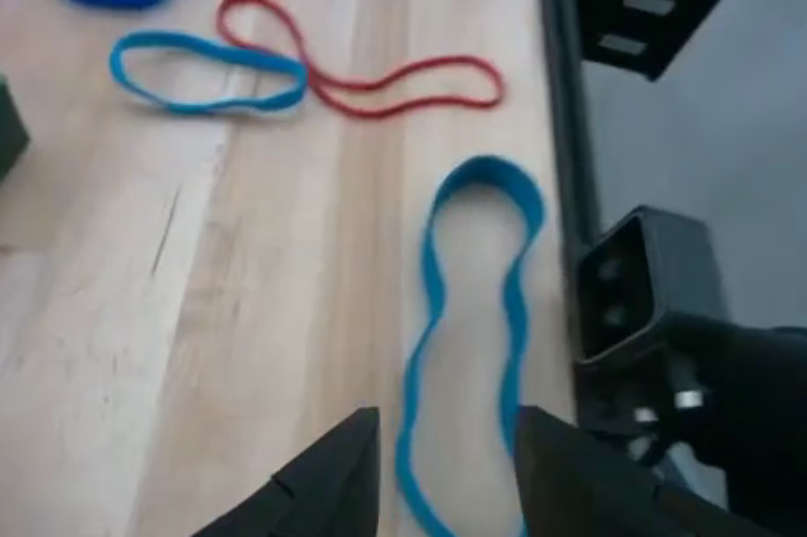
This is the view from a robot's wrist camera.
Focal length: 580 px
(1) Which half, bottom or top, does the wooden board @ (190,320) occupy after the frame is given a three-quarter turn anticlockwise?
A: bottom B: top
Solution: B
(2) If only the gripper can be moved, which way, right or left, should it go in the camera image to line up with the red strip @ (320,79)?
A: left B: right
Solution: A
